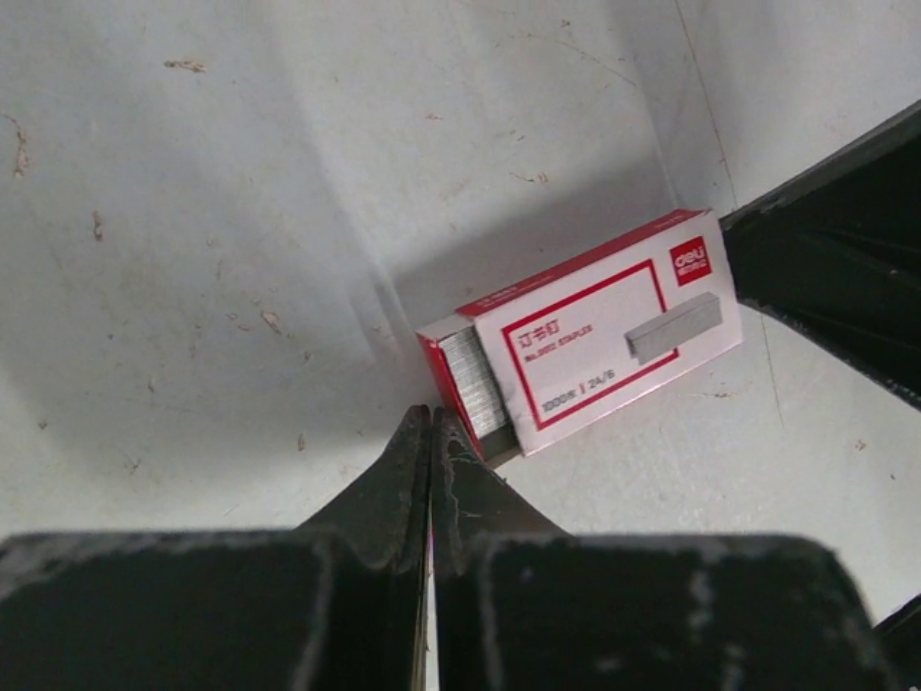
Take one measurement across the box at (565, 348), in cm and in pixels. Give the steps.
Real span ≈ 7.8 cm
Opposite edges: (445, 403), (730, 275)
Span in pixels = √((730 − 445)² + (403 − 275)²) = 312 px
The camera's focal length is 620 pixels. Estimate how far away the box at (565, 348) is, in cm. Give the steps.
Distance from the camera = focal length × real span / span in pixels = 620 × 7.8 / 312 = 15.5 cm
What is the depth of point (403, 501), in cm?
8.9
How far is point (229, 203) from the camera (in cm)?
13.2
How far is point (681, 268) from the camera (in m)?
0.149
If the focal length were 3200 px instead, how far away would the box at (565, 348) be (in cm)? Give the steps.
Distance from the camera = focal length × real span / span in pixels = 3200 × 7.8 / 312 = 80.0 cm
